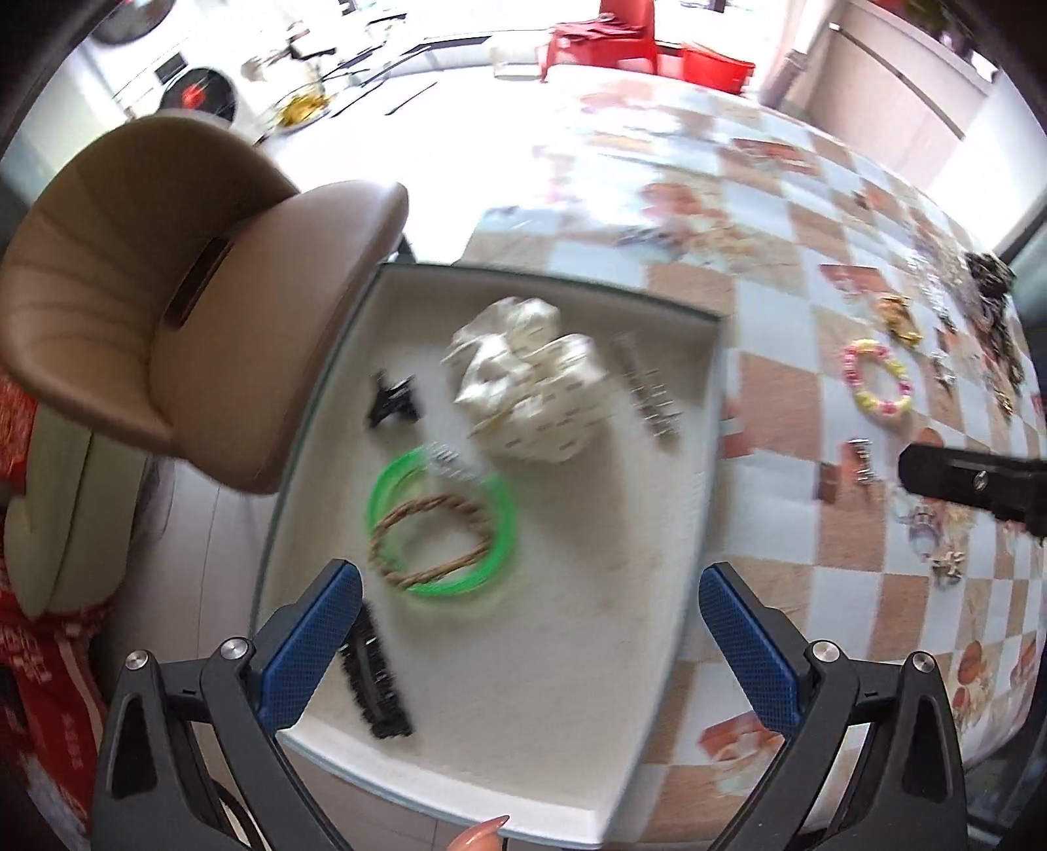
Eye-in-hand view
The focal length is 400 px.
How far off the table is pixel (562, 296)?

2.4 centimetres.

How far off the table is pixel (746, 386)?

0.0 centimetres.

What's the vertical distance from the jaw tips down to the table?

7.5 centimetres.

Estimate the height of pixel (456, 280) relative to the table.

2.6 centimetres.

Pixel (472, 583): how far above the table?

1.7 centimetres.

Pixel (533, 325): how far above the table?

3.1 centimetres.

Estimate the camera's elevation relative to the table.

21.0 centimetres.

